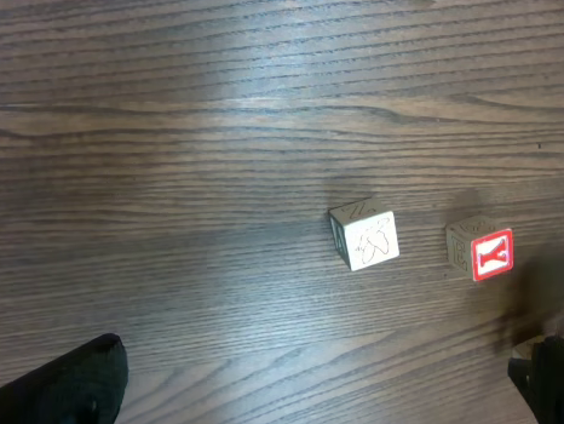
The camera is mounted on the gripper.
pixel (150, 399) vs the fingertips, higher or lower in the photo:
lower
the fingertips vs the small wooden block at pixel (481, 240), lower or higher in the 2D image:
lower
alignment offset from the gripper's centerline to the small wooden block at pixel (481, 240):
right: 10 cm; down: 5 cm
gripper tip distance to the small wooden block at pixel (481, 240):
18 cm
